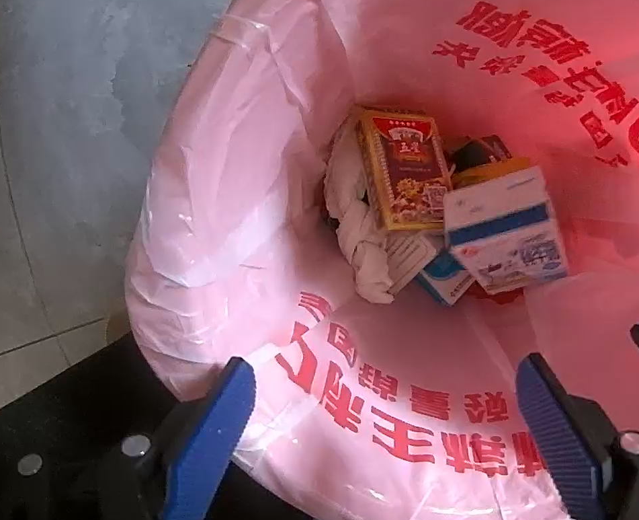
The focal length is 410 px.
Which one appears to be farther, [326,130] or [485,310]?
[485,310]

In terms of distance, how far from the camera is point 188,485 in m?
0.075

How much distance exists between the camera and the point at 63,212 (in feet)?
1.317

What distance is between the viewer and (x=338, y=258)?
296 millimetres

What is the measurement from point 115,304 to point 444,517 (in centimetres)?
39.5

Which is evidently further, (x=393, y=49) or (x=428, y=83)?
(x=428, y=83)

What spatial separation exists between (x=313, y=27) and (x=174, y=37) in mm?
313

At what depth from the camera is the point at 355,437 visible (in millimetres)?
170

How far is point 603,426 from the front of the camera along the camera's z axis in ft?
0.226

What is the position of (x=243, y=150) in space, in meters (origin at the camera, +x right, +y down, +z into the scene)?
(-0.026, -0.036, 0.135)

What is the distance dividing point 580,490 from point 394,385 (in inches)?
6.49

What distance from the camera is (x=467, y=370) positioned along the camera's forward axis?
242 millimetres

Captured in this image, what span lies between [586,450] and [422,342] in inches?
8.13

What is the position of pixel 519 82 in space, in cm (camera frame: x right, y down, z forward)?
(12.5, -11.6, 22.7)

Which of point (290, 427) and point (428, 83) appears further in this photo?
point (428, 83)

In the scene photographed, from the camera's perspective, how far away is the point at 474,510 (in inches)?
5.74

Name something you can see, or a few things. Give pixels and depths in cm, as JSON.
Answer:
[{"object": "pink bag", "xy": [228, 201], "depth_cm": 13.6}]

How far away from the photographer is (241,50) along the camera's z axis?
10.1 centimetres
